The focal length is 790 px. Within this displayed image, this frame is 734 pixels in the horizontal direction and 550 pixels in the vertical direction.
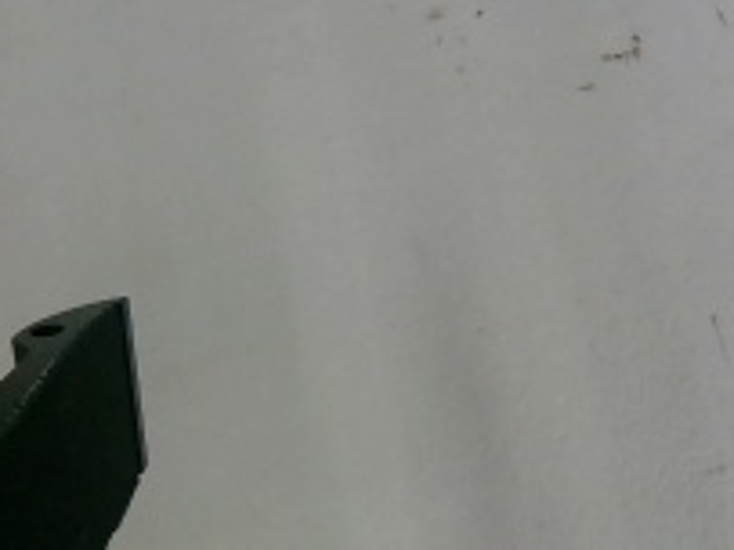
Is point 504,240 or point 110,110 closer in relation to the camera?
point 504,240

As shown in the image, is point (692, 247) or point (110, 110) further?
point (110, 110)

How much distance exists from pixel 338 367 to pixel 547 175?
0.091m

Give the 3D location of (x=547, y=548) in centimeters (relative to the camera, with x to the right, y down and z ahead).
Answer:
(5.3, 8.0, 22.7)

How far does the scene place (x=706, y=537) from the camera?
0.224 metres

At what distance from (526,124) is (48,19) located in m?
0.172

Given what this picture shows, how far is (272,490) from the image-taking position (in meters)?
0.237

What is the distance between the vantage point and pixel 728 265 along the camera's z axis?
24.2 cm

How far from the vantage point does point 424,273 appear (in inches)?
9.81

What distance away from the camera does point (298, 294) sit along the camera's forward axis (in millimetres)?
251

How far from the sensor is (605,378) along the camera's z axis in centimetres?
23.7

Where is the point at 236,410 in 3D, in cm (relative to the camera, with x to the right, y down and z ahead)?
(-4.0, 4.2, 24.4)

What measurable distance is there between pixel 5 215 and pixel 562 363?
0.621 ft

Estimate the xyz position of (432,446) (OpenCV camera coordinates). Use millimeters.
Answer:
(20, 52, 237)

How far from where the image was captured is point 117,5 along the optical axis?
11.06 inches

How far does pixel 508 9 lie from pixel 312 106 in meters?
0.074

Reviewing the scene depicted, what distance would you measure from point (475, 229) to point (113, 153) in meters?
0.124

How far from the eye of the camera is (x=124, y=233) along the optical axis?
0.855ft

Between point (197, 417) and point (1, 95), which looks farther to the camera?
point (1, 95)

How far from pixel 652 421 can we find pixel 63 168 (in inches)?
8.17

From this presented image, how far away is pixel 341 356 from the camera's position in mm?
245
